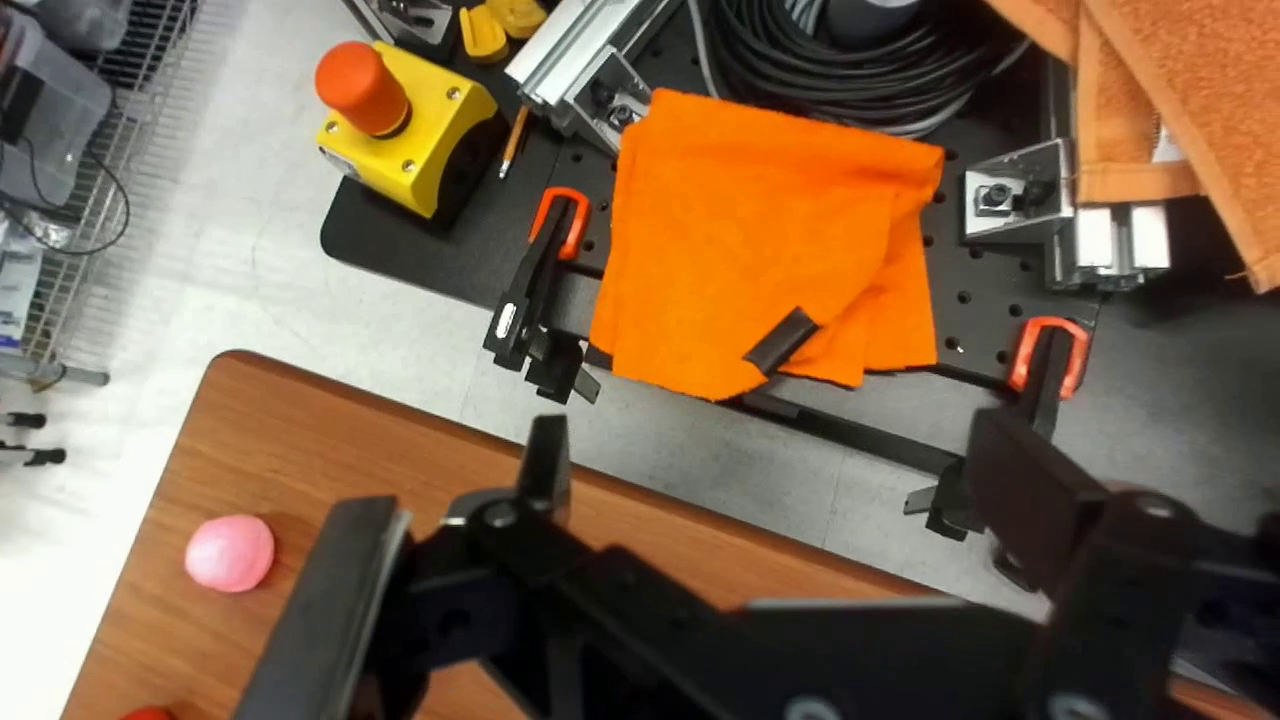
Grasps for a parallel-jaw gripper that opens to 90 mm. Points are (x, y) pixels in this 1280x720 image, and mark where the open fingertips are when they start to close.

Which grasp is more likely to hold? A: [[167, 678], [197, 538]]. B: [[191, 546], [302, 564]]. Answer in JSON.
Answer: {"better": "B", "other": "misses"}

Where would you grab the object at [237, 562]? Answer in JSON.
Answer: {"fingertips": [[244, 607], [248, 498]]}

